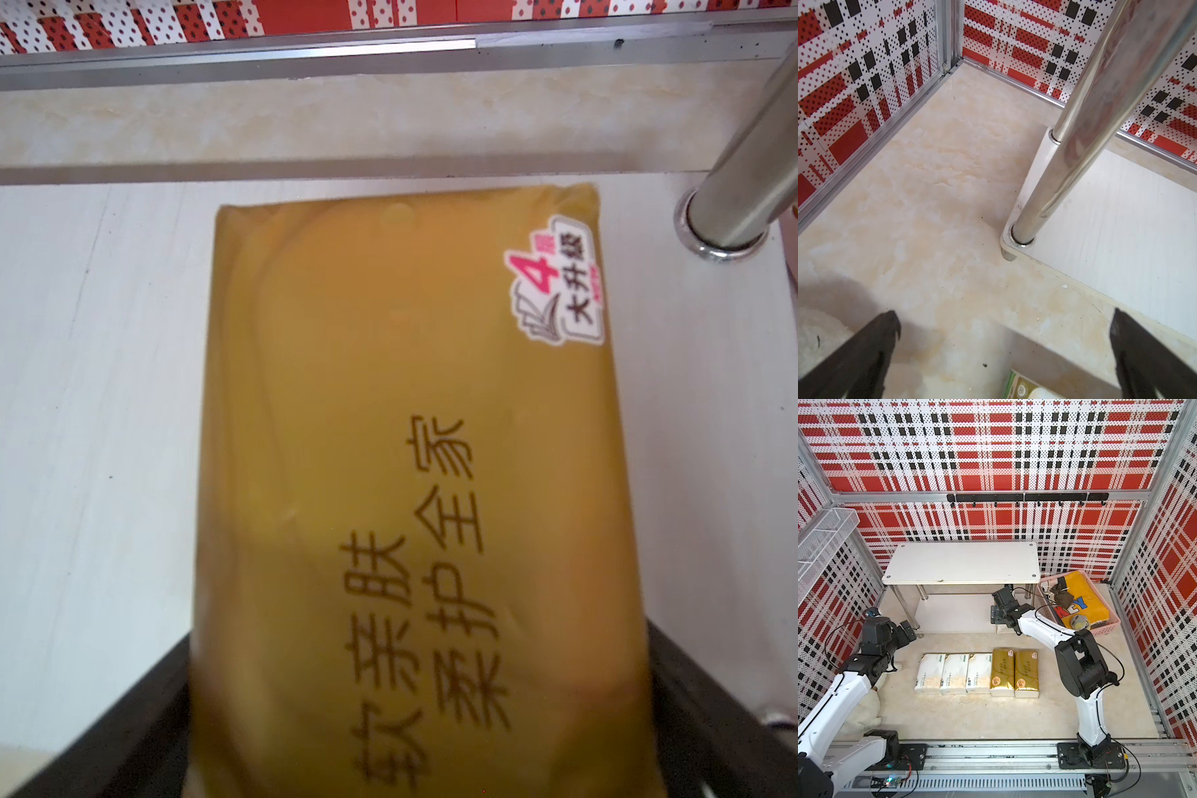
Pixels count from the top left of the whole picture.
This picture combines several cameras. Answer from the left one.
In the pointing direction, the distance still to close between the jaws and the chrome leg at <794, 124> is 7.0 cm.
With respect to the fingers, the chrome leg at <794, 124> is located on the right.
